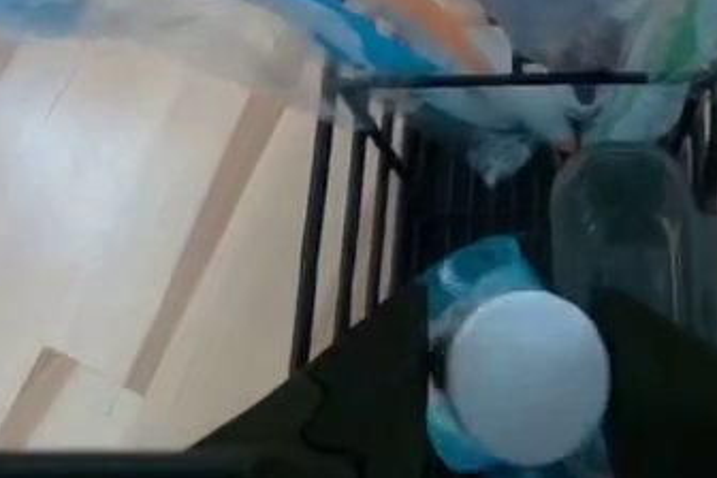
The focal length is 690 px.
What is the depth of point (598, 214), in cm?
12.4
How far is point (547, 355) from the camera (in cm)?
8.8
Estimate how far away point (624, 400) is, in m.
0.085
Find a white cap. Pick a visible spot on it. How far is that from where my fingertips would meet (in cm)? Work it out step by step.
Where the fingertips would meet: pixel (511, 312), depth ≈ 10.9 cm
White cap: pixel (526, 370), depth ≈ 8.8 cm
Ahead = object depth - fingertip depth = 8.8 - 10.9 = -2.1 cm
Right of the fingertips ≈ 0.0 cm
Down from the fingertips ≈ 0.4 cm
Total distance = √(ahead² + right² + down²) = √((-2.1)² + 0.0² + 0.4²) = 2.1 cm
